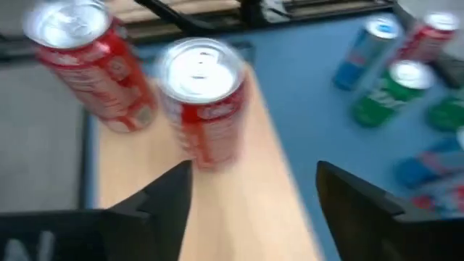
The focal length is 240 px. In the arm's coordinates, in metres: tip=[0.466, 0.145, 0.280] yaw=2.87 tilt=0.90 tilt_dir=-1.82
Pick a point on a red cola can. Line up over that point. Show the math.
Red cola can: pixel (200, 65)
Where the gripper would land: (247, 223)
Error right in the image ≈ -0.034 m
Error up in the image ≈ 0.076 m
Image right, in the arm's axes = (cos(yaw), sin(yaw)) = (cos(2.87), sin(2.87)) = (-0.963, 0.268)
Image up, in the arm's axes = (-sin(yaw), cos(yaw)) = (-0.268, -0.963)
Move = error right × image right + error up × image up = -0.034 × (-0.963, 0.268) + 0.076 × (-0.268, -0.963) = (0.012, -0.082) m
Goal = tip + move = (0.466, 0.145) + (0.012, -0.082) = (0.478, 0.063) m
Length of the move = √(0.012² + (-0.082)²) = 0.083 m
Lined up before moving (within 0.02 m)? 0.083 ≥ 0.02, so no
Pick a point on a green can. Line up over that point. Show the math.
Green can: pixel (407, 80)
Where the gripper would land: (247, 223)
Error right in the image ≈ 0.236 m
Error up in the image ≈ 0.201 m
Image right, in the arm's axes = (cos(yaw), sin(yaw)) = (cos(2.87), sin(2.87)) = (-0.963, 0.268)
Image up, in the arm's axes = (-sin(yaw), cos(yaw)) = (-0.268, -0.963)
Move = error right × image right + error up × image up = 0.236 × (-0.963, 0.268) + 0.201 × (-0.268, -0.963) = (-0.281, -0.130) m
Goal = tip + move = (0.466, 0.145) + (-0.281, -0.130) = (0.185, 0.015) m
Length of the move = √((-0.281)² + (-0.130)²) = 0.310 m
Lined up before moving (within 0.02 m)? 0.310 ≥ 0.02, so no
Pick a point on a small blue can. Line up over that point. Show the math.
Small blue can: pixel (379, 32)
Where the gripper would land: (247, 223)
Error right in the image ≈ 0.215 m
Error up in the image ≈ 0.287 m
Image right, in the arm's axes = (cos(yaw), sin(yaw)) = (cos(2.87), sin(2.87)) = (-0.963, 0.268)
Image up, in the arm's axes = (-sin(yaw), cos(yaw)) = (-0.268, -0.963)
Move = error right × image right + error up × image up = 0.215 × (-0.963, 0.268) + 0.287 × (-0.268, -0.963) = (-0.284, -0.219) m
Goal = tip + move = (0.466, 0.145) + (-0.284, -0.219) = (0.182, -0.074) m
Length of the move = √((-0.284)² + (-0.219)²) = 0.359 m
Lined up before moving (within 0.02 m)? 0.359 ≥ 0.02, so no
